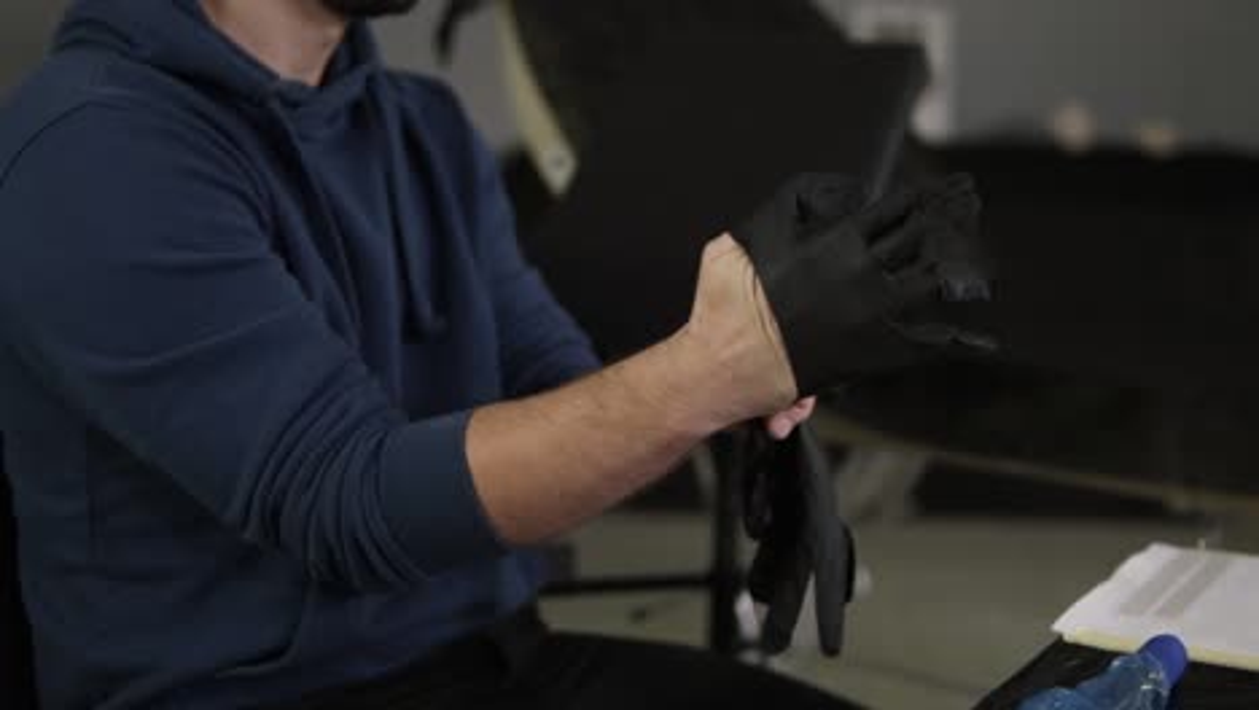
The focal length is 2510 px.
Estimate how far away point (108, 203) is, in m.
2.223
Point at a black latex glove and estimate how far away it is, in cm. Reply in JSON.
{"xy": [867, 275], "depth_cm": 202.8}
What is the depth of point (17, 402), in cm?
236.0
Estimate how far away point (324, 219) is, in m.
2.452
